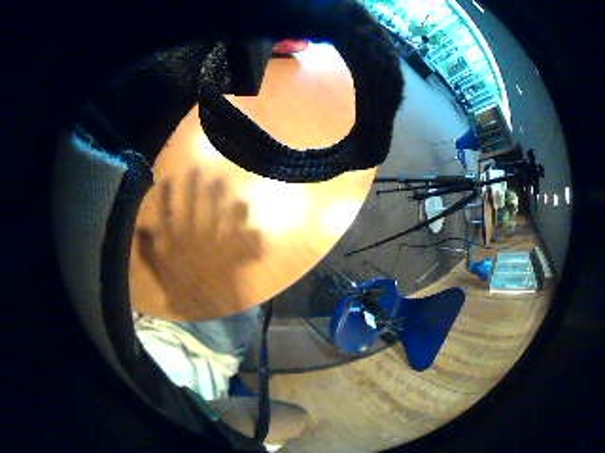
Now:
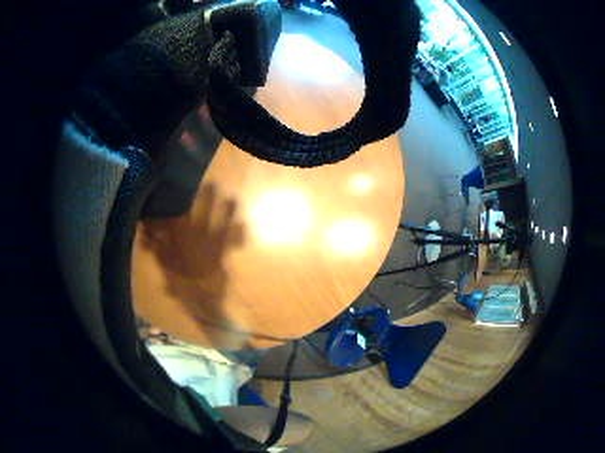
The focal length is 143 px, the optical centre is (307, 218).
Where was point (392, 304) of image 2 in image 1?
[399, 277]
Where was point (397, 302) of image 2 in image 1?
[405, 275]
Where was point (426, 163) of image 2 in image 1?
[416, 129]
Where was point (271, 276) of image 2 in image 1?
[216, 206]
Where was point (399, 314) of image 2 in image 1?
[409, 287]
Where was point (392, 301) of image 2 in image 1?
[398, 274]
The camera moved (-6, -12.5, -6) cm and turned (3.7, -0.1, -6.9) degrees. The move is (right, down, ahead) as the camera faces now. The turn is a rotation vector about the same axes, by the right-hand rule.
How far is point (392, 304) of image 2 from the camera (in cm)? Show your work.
Same point in image 1: (399, 277)
Lens distortion: too large to triangulate
Depth by eye ≈ 118.3 cm
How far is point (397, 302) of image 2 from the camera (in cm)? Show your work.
Same point in image 1: (405, 275)
Lens distortion: too large to triangulate
Depth by eye ≈ 120.3 cm
